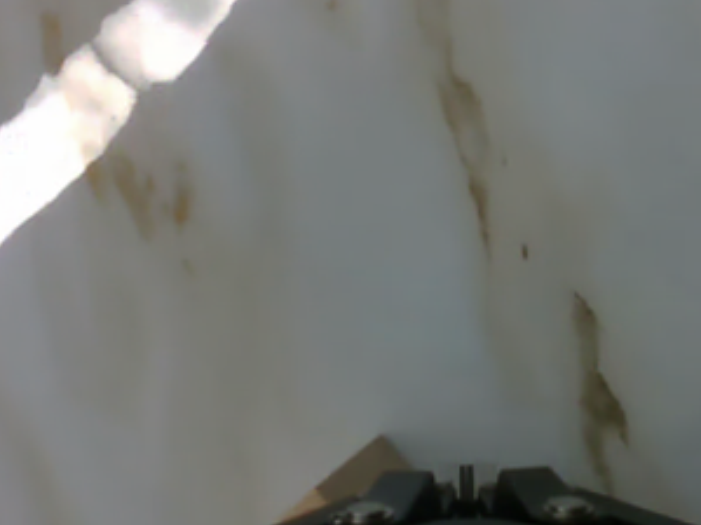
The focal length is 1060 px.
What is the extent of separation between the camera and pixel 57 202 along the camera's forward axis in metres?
0.32

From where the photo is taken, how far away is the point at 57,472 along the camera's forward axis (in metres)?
0.32

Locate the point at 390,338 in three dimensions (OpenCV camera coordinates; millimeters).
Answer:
(11, 21, 291)

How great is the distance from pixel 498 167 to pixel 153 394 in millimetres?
117

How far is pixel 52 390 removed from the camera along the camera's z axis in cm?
32.0

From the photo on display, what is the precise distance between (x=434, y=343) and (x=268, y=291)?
0.162 ft

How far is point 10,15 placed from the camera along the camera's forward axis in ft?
1.06

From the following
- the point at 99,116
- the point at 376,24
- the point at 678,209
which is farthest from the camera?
the point at 99,116

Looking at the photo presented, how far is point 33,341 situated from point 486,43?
155 millimetres

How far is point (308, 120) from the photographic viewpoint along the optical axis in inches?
11.69

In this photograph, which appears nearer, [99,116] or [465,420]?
[465,420]

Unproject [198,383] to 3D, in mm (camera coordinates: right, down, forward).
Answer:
(-42, 33, 308)

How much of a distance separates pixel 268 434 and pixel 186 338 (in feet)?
0.12

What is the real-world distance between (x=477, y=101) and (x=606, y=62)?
3.6 centimetres

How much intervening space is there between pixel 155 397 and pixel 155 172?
0.06 m

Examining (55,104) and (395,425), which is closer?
(395,425)

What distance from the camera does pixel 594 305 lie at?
0.903 ft

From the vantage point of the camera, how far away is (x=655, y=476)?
0.893ft

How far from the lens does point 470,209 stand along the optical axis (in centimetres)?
28.4

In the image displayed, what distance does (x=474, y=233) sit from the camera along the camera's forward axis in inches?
11.18

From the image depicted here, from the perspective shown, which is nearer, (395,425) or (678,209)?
(678,209)

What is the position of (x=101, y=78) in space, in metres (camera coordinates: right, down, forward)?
(-0.071, -0.053, 0.314)

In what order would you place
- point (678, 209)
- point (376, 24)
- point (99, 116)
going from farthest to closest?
point (99, 116)
point (376, 24)
point (678, 209)
